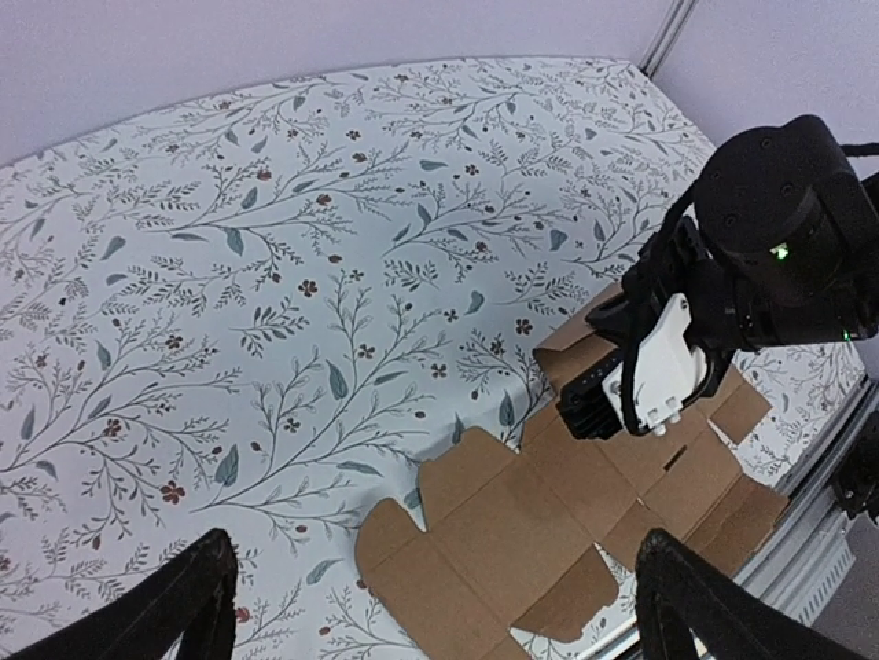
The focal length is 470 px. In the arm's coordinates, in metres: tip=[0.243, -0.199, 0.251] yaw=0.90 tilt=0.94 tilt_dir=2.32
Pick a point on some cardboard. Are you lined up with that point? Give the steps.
Cardboard: at (504, 557)
Going straight down, the gripper lands at: (367, 556)
Gap right in the image ~ 0.104 m
Gap up in the image ~ -0.001 m
Image right, in the arm's axes = (cos(yaw), sin(yaw)) = (cos(0.90), sin(0.90)) = (0.622, 0.783)
Image up, in the arm's axes = (-sin(yaw), cos(yaw)) = (-0.783, 0.622)
Move = gap right * image right + gap up * image up = 0.104 * (0.622, 0.783) + (-0.001) * (-0.783, 0.622) = (0.065, 0.081) m
New position = tip + move = (0.243, -0.199) + (0.065, 0.081) = (0.308, -0.118) m
Length of the move = sqrt(0.065**2 + 0.081**2) = 0.104 m
Lined up (within 0.02 m)? 0.104 >= 0.02, so no
